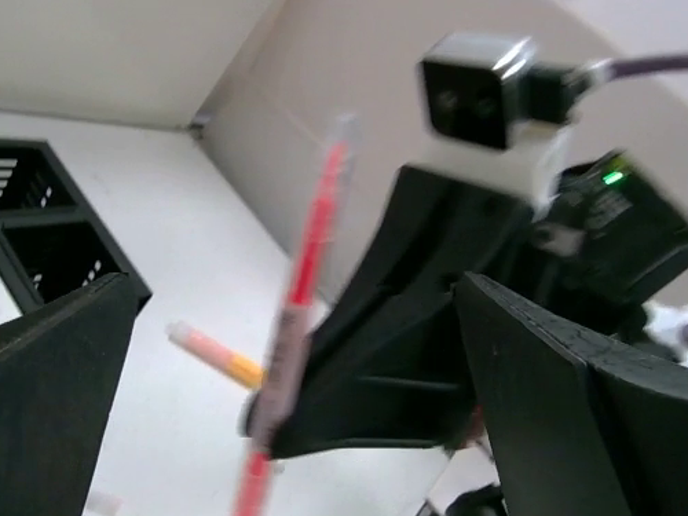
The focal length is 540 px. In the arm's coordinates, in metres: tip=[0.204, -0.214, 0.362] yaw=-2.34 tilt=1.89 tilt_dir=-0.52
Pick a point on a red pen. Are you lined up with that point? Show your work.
Red pen: pixel (277, 396)
Going straight down, the gripper lands at: (295, 283)
Error right in the image ≈ 0.016 m, ignoring height (the point only appears left of the landing spot because of the viewpoint)
Error up in the image ≈ -0.008 m
Image right, in the arm's axes = (cos(yaw), sin(yaw)) = (cos(-2.34), sin(-2.34)) = (-0.696, -0.718)
Image up, in the arm's axes = (-sin(yaw), cos(yaw)) = (0.718, -0.696)
Move = error right · image right + error up · image up = 0.016 · (-0.696, -0.718) + (-0.008) · (0.718, -0.696) = (-0.017, -0.006) m
Goal = tip + move = (0.204, -0.214) + (-0.017, -0.006) = (0.187, -0.220) m
Distance to move = √((-0.017)² + (-0.006)²) = 0.018 m
Lined up (within 0.02 m)? 0.018 < 0.02, so yes
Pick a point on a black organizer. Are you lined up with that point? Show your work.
Black organizer: pixel (44, 238)
Going straight down, the gripper lands at: (295, 283)
Error right in the image ≈ -0.097 m
Error up in the image ≈ 0.253 m
Image right, in the arm's axes = (cos(yaw), sin(yaw)) = (cos(-2.34), sin(-2.34)) = (-0.696, -0.718)
Image up, in the arm's axes = (-sin(yaw), cos(yaw)) = (0.718, -0.696)
Move = error right · image right + error up · image up = -0.097 · (-0.696, -0.718) + 0.253 · (0.718, -0.696) = (0.249, -0.106) m
Goal = tip + move = (0.204, -0.214) + (0.249, -0.106) = (0.453, -0.320) m
Distance to move = √(0.249² + (-0.106)²) = 0.271 m
Lined up (within 0.02 m)? 0.271 ≥ 0.02, so no
